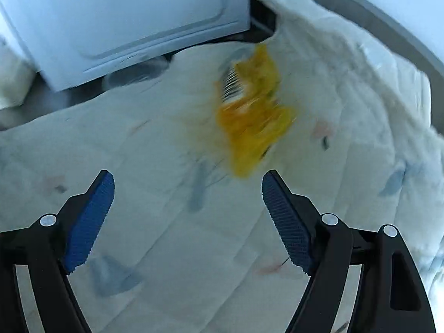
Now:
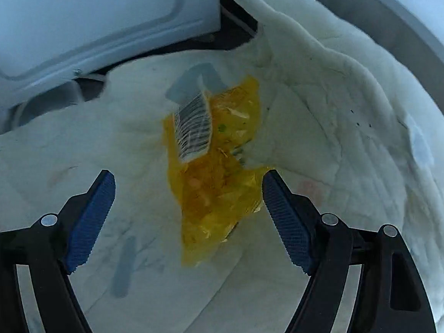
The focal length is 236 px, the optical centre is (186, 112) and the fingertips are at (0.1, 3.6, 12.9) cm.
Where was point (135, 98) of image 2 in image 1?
[195, 71]
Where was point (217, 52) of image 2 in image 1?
[250, 43]
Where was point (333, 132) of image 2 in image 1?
[335, 88]
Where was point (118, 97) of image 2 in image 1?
[182, 71]
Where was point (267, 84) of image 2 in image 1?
[287, 61]
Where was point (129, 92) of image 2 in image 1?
[191, 67]
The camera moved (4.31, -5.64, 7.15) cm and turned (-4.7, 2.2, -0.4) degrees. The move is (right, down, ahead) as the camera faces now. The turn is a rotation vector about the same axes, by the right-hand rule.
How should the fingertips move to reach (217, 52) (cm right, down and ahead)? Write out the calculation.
Match in image 1: (250, 43)
Lens distortion: too large to triangulate
Depth ≈ 20.1 cm
Right of the camera ≈ 2.8 cm
Down from the camera ≈ -5.3 cm
Offset = (right, down, depth) - fingertips = (2.8, -5.3, 20.1) - (0.1, 3.6, 12.9) = (2.7, -8.9, 7.2) cm
Is that point where the fingertips would close? no
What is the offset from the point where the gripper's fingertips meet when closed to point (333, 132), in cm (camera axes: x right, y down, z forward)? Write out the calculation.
Match in image 1: (335, 88)
Lens distortion: too large to triangulate
Depth ≈ 15.1 cm
Right of the camera ≈ 11.0 cm
Down from the camera ≈ 1.5 cm
Offset = (right, down, depth) - fingertips = (11.0, 1.5, 15.1) - (0.1, 3.6, 12.9) = (10.9, -2.1, 2.2) cm
Is that point where the fingertips would close? no
